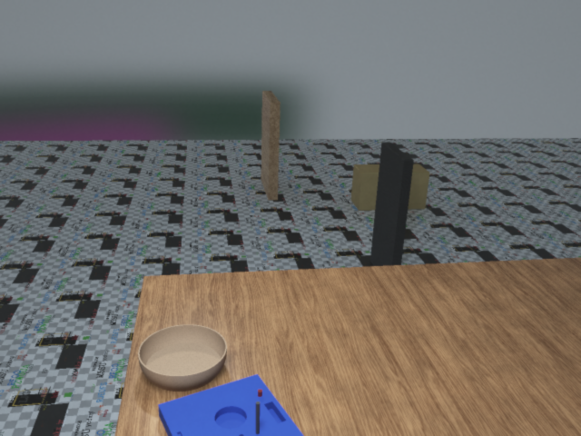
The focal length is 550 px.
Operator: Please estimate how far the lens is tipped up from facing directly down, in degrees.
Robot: 68°
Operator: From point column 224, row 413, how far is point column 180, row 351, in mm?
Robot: 166 millimeters
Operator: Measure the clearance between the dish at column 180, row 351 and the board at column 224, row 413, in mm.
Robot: 19 millimeters
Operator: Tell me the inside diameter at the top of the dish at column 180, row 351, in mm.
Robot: 129 millimeters
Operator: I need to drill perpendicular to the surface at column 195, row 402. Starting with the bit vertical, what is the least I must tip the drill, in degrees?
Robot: 0°
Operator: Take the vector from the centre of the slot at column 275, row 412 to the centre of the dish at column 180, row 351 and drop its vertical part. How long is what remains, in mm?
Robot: 183 millimeters
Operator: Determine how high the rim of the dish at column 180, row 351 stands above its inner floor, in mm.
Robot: 29 millimeters
